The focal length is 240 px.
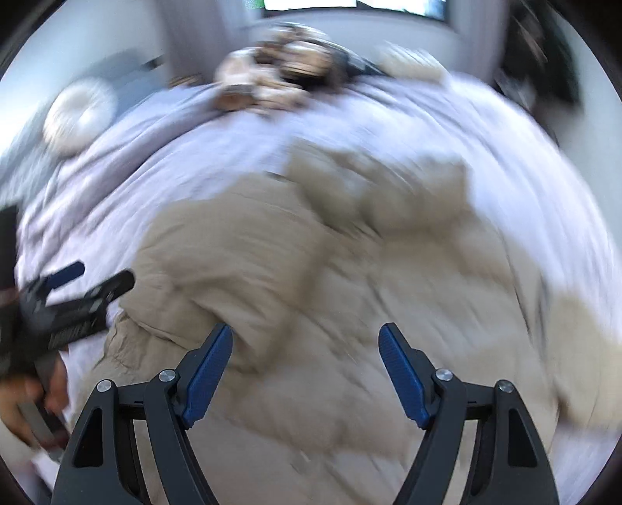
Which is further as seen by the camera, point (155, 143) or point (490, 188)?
point (155, 143)

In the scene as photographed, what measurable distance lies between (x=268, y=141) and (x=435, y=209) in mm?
326

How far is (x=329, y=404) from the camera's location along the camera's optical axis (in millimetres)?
148

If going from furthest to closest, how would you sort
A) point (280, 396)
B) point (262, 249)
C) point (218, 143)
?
point (218, 143), point (262, 249), point (280, 396)

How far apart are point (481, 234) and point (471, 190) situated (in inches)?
4.97

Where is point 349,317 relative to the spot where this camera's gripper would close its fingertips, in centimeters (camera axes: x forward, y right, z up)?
(4.9, 3.1, -0.3)

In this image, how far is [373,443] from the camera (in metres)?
0.12

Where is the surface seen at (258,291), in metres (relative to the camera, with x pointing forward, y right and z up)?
(0.192, -0.040, -0.021)

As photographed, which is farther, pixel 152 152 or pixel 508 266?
pixel 152 152

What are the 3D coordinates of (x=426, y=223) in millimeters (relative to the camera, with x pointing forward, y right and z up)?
(225, 124, 44)

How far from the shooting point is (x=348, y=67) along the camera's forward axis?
1.838 ft

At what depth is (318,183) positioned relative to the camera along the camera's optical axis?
0.25 meters

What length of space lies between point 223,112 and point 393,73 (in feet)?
1.99

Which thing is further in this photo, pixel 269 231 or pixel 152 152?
pixel 152 152

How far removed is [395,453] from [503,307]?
0.501 ft

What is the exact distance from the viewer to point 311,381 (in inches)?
6.28

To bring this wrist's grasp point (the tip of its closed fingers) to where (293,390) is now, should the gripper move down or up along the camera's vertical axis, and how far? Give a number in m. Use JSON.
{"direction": "down", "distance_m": 0.054}

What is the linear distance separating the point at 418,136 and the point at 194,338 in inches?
18.72

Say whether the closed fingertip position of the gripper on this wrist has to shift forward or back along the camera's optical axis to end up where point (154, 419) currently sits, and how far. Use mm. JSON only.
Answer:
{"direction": "back", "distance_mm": 83}

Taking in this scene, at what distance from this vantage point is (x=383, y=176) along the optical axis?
0.23m

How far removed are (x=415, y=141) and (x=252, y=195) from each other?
0.32 m

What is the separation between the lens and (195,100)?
0.53 m

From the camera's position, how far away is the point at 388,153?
1.127ft

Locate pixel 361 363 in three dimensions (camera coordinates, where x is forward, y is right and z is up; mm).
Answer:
(160, 39, -70)

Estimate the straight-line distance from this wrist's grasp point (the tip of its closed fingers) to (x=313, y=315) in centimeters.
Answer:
6.1

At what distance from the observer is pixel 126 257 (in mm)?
286

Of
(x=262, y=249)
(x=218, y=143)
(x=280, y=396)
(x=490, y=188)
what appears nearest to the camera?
(x=280, y=396)
